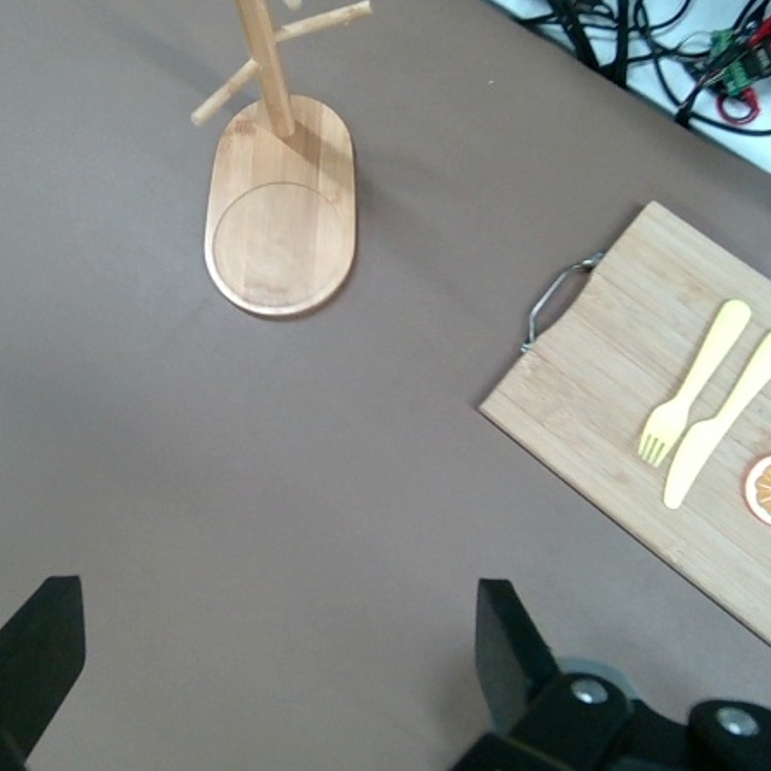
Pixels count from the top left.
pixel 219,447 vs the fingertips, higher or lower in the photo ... higher
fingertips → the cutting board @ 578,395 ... 44.3 cm
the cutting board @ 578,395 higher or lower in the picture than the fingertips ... higher
